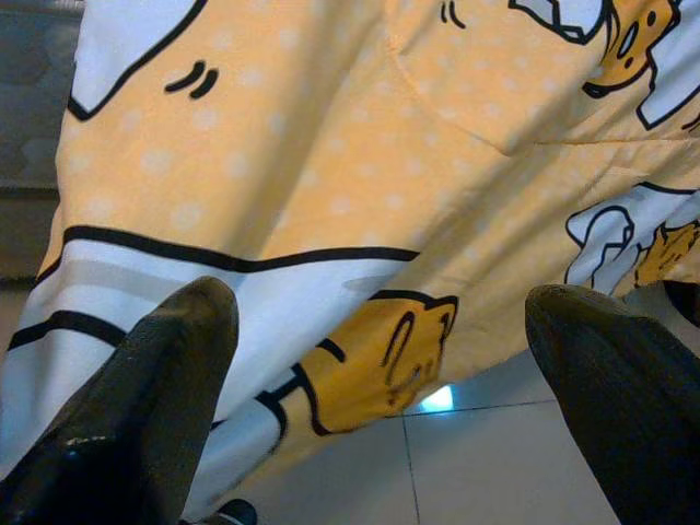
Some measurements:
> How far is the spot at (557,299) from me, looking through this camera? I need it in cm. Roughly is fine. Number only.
9
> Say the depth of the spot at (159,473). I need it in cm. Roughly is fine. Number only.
6
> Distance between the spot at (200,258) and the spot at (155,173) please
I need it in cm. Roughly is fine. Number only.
4
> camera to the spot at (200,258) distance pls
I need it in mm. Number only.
153
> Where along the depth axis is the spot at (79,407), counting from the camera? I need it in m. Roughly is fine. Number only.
0.06
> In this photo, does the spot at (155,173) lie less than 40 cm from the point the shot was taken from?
yep
